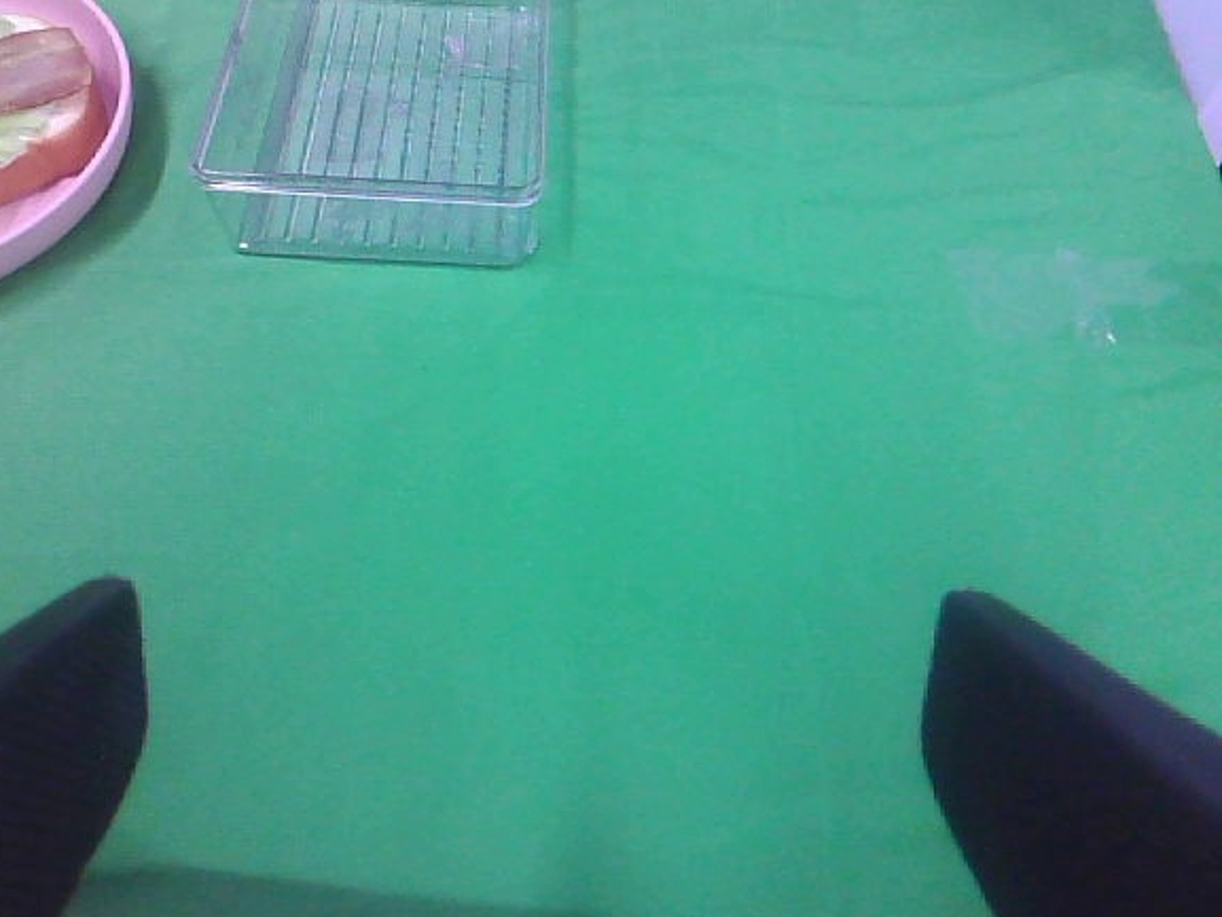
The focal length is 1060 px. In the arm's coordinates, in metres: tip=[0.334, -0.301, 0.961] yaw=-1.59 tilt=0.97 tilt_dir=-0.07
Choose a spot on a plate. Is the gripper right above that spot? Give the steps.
Plate: pixel (15, 234)
Where the gripper would land: below the picture
Gap right in the picture ≈ -0.175 m
Gap up in the picture ≈ 0.232 m
Picture right, in the arm's axes = (cos(yaw), sin(yaw)) = (cos(-1.59), sin(-1.59)) = (-0.019, -1.000)
Picture up, in the arm's axes = (-sin(yaw), cos(yaw)) = (1.000, -0.019)
Move = gap right × picture right + gap up × picture up = -0.175 × (-0.019, -1.000) + 0.232 × (1.000, -0.019) = (0.235, 0.171) m
Target = tip + move = (0.334, -0.301) + (0.235, 0.171) = (0.569, -0.130) m
Length of the move = √(0.235² + 0.171²) = 0.291 m
Lined up (within 0.02 m)? 0.291 ≥ 0.02, so no
